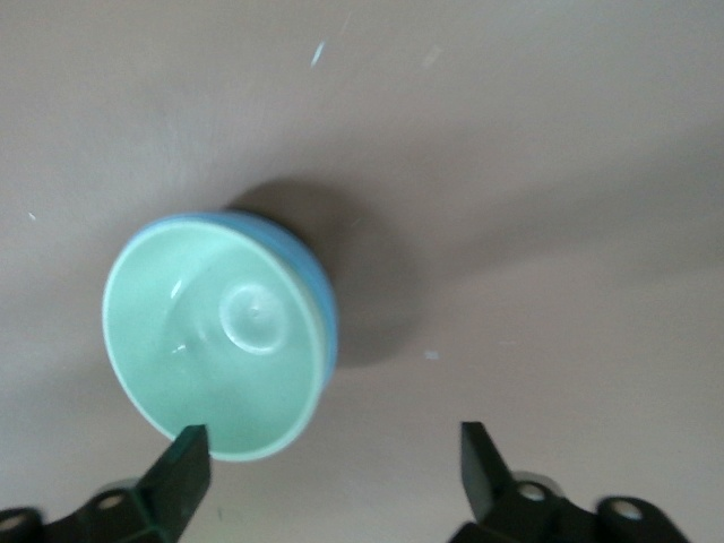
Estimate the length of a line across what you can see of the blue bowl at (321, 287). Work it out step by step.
Actual span ≈ 13.8 cm
Edge pixels: (170, 437), (266, 220)
Span in the image = √((266 − 170)² + (437 − 220)²) = 237 px
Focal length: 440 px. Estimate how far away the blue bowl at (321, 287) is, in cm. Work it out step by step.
Depth = focal length × actual span ÷ span in the image = 440 × 13.8 ÷ 237 = 25.6 cm
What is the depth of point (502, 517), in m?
0.095
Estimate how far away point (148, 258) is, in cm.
23.6
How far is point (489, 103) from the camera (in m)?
0.215
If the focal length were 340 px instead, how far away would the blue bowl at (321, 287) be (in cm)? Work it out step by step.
Depth = focal length × actual span ÷ span in the image = 340 × 13.8 ÷ 237 = 19.8 cm
